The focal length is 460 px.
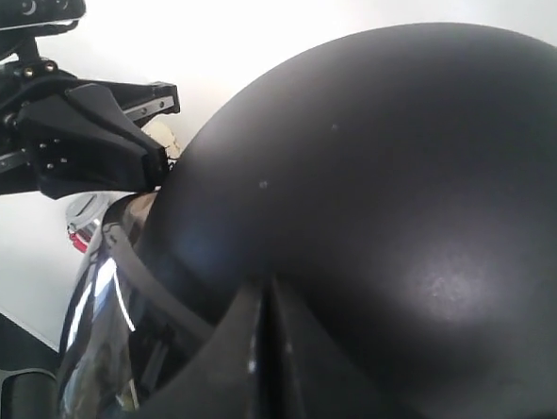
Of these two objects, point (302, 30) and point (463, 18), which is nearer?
point (463, 18)

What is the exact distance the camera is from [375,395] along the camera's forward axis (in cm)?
7.0

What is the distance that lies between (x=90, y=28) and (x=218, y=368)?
2.743 ft

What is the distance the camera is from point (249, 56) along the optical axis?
0.876 meters

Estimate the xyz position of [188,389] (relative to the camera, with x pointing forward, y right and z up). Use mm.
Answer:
(71, -13, -27)

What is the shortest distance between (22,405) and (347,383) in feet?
1.822

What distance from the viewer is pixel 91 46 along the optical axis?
2.611ft

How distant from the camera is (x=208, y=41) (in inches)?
33.40

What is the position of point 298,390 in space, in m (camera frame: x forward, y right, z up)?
(0.071, 0.003, -0.027)

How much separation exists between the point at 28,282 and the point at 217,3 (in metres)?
0.874

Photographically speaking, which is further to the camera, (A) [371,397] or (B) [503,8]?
(B) [503,8]

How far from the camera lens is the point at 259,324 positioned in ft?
0.307

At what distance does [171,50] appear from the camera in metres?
0.844

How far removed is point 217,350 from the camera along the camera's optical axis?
0.084 m

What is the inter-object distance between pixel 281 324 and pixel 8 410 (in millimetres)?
527

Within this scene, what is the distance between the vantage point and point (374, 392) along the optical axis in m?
0.072

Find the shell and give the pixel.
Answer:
[395, 170]

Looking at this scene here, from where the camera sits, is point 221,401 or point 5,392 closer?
point 221,401
